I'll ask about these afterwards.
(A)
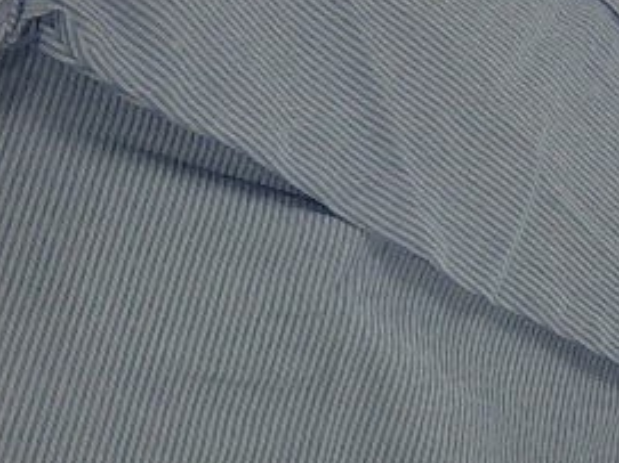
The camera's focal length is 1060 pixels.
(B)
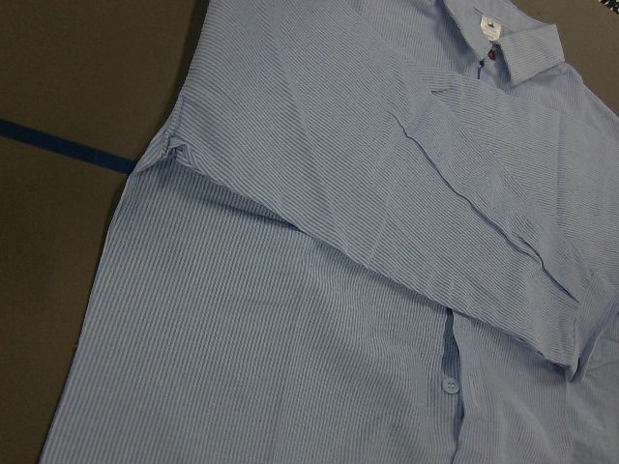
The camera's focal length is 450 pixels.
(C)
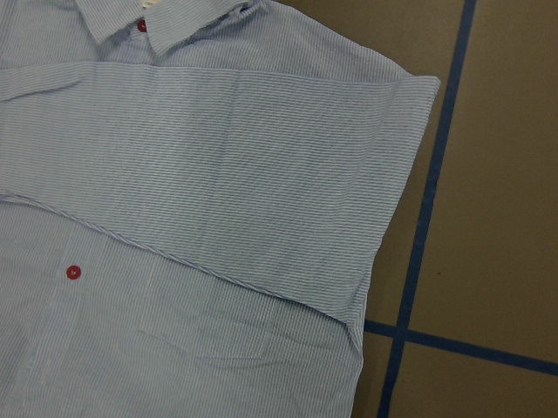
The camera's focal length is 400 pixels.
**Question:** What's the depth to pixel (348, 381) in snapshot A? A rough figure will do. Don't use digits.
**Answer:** Twelve inches

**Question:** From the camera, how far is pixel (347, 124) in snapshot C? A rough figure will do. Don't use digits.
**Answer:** Fourteen inches

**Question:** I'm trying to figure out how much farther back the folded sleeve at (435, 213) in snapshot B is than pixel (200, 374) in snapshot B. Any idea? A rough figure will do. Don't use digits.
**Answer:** Four inches

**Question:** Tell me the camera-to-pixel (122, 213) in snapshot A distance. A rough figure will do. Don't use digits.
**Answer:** Twelve inches

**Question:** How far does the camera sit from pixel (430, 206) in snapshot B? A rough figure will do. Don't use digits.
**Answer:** Fifteen inches

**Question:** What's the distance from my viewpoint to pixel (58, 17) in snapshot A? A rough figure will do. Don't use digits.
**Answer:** Eleven inches

